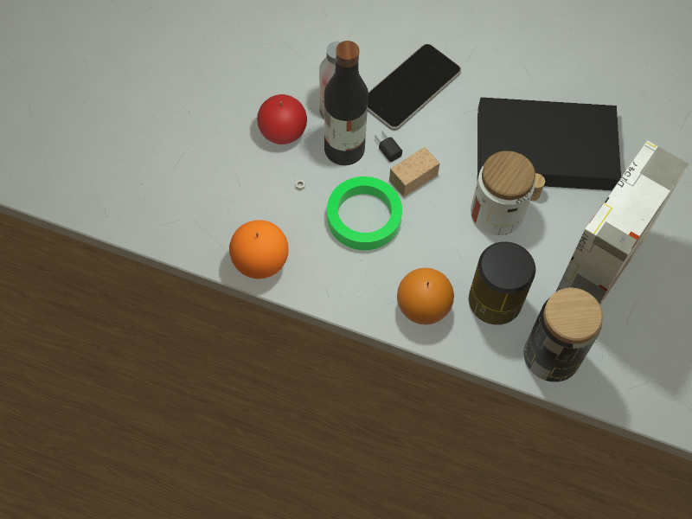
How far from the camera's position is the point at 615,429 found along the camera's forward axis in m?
1.373

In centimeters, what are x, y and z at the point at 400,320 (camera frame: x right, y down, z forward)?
(7.5, 8.3, 142.2)

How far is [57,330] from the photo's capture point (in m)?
2.234

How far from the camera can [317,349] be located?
2.225 meters

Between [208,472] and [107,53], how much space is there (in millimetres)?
897

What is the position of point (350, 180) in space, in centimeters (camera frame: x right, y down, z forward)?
(0.7, -11.3, 149.2)

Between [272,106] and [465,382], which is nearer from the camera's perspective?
[272,106]

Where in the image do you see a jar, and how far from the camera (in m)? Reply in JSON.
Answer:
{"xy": [502, 193], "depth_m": 1.384}

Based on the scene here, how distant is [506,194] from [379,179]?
200 mm

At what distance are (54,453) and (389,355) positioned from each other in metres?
0.716

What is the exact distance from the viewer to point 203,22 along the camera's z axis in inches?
64.71

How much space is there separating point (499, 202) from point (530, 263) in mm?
104

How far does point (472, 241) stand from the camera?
1.478 m

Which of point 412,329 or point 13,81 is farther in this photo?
point 13,81

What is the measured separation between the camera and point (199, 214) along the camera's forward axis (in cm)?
149.0

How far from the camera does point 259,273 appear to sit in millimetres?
1402

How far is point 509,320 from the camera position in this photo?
4.638ft

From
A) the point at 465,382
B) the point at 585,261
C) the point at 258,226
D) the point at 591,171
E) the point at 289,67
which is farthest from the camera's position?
the point at 465,382
